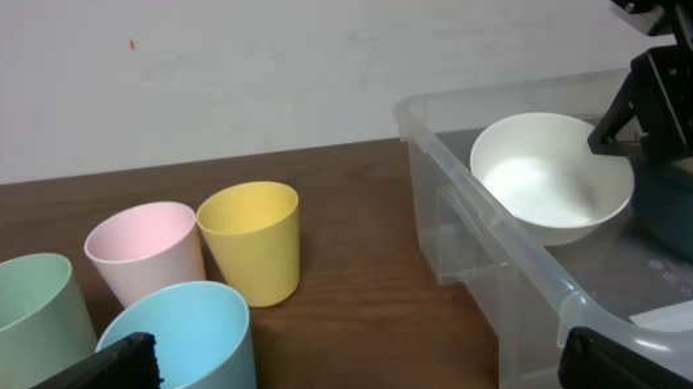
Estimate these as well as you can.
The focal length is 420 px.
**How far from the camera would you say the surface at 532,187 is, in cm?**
About 36.2 cm

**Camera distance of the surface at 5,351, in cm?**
About 23.4 cm

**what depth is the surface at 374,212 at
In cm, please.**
About 44.9 cm

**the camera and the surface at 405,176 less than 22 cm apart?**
Nope

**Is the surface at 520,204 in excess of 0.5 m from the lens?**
Nope

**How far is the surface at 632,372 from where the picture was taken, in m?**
About 0.066 m

